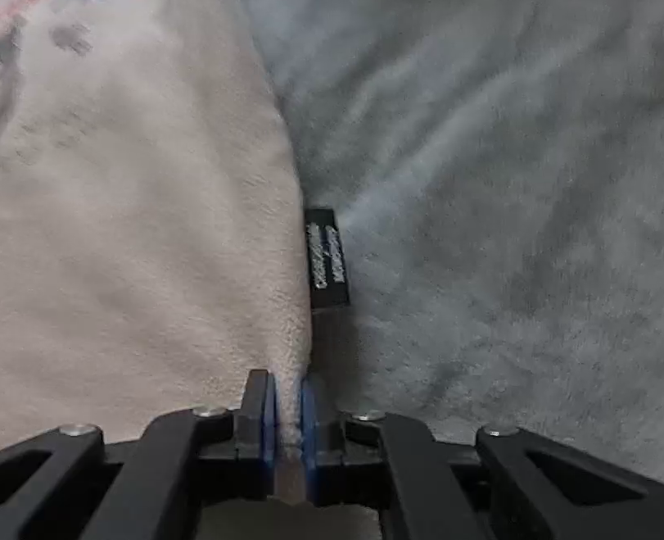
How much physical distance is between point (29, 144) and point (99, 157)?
6.3cm

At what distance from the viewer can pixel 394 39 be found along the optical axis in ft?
0.726

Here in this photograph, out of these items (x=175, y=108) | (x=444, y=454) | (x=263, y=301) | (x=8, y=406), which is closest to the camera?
(x=444, y=454)

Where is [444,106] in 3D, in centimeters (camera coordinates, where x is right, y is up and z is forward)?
(3.9, 5.5, 20.1)

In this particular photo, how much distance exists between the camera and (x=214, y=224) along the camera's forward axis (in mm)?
181

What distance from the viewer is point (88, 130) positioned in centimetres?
26.0

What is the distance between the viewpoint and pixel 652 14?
0.595ft

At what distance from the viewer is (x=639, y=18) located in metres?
0.183

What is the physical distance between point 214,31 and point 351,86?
7.1cm

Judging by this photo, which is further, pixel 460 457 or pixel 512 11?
pixel 512 11

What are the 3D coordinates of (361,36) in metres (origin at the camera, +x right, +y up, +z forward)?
(0.013, 0.091, 0.228)

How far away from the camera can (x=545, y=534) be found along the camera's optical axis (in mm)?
65

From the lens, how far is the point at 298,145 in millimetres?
217

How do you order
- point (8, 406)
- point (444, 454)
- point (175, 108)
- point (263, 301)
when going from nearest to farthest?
point (444, 454), point (263, 301), point (8, 406), point (175, 108)

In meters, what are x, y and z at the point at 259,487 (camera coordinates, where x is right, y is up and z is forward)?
(-0.011, -0.035, 0.093)

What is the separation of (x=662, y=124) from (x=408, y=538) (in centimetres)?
15.9

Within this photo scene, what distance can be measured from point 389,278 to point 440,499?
117 mm

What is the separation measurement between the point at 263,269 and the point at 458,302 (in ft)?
0.187

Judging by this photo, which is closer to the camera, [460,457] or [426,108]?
[460,457]

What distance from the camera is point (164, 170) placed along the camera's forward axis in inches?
7.99

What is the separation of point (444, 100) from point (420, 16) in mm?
43

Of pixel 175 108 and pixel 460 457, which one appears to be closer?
pixel 460 457

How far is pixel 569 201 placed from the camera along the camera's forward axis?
0.173 metres
